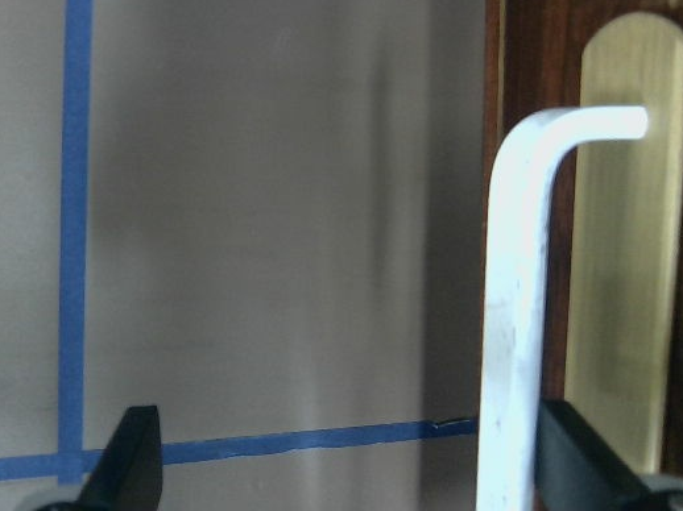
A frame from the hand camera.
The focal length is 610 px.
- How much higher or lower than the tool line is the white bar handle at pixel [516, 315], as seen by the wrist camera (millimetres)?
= up by 31
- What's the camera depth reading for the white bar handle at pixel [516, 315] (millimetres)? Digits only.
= 143
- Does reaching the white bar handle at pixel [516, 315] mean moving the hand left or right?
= right
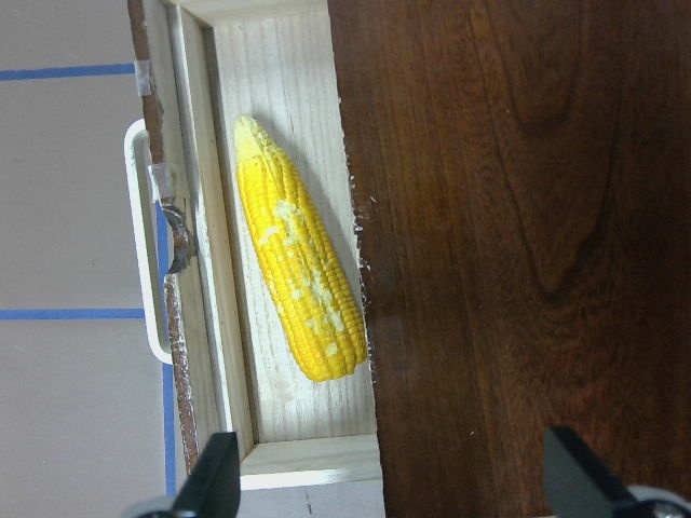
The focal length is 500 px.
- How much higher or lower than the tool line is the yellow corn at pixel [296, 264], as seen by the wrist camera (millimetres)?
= up by 38
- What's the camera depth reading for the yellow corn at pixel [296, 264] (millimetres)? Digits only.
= 321
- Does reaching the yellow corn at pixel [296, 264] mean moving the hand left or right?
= left
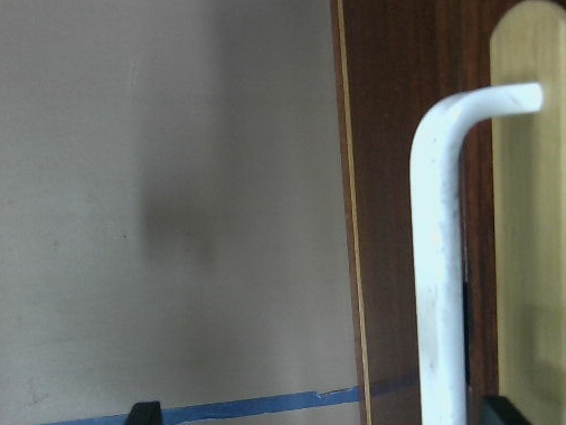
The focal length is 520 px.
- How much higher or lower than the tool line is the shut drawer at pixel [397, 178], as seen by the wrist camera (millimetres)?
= up by 70
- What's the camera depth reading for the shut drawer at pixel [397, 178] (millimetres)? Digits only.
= 234
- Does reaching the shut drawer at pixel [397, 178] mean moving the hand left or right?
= right
